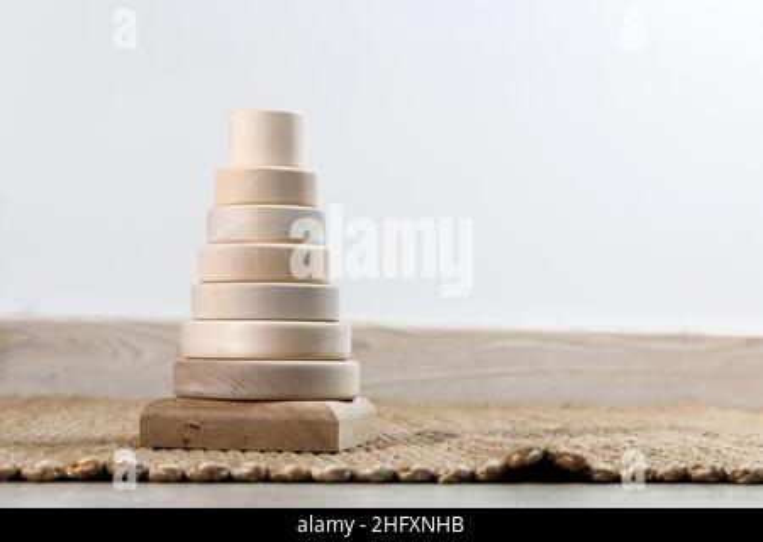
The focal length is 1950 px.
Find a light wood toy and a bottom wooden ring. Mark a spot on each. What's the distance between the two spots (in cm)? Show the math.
Light wood toy: at (263, 314), depth ~ 98.0 cm
Bottom wooden ring: at (267, 380), depth ~ 97.2 cm
Offset across the image ~ 3.3 cm
Depth offset = 98.0 - 97.2 = 0.8 cm
Total distance = sqrt(offset across the image**2 + depth offset**2) = sqrt(3.3**2 + 0.8**2) = 3.4 cm
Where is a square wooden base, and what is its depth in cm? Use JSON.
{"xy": [258, 425], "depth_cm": 96.4}
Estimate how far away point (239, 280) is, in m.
0.99
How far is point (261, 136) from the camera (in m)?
1.00
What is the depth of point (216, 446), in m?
0.97
